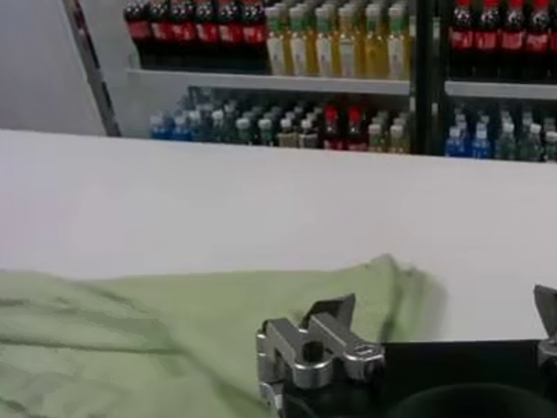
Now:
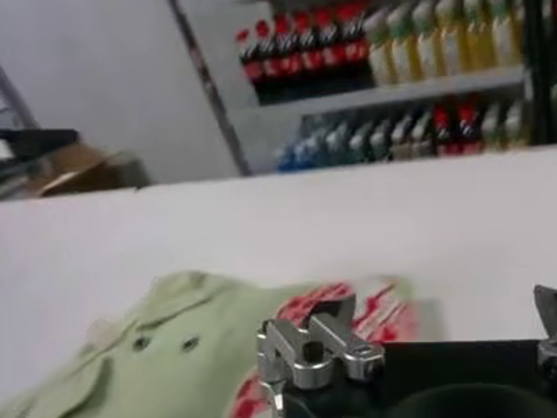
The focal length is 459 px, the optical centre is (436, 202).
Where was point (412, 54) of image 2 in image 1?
[310, 49]
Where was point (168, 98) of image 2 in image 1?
[26, 36]
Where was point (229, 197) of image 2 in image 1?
[92, 155]
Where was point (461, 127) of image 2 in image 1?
[349, 127]
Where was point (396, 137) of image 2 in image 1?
[284, 125]
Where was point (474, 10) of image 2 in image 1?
[374, 21]
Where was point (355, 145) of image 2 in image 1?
[241, 126]
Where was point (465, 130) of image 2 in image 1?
[352, 130]
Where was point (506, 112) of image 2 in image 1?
[393, 120]
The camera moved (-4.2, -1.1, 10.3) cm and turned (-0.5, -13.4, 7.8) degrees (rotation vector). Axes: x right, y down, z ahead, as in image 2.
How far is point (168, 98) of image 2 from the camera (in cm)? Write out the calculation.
In image 1: (26, 36)
Lens distortion: small
Without the rotation = (26, 36) rotated by (0.5, 13.4, -7.8) degrees = (172, 100)
Shift in x = 172 − 168 = 4 px, too small to triangulate
Depth by eye ≈ 229.6 cm
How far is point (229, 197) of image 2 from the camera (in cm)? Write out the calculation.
In image 1: (92, 155)
Lens distortion: small
Without the rotation = (92, 155) rotated by (0.5, 13.4, -7.8) degrees = (234, 192)
Shift in x = 234 − 229 = 5 px, too small to triangulate
Depth by eye ≈ 67.6 cm
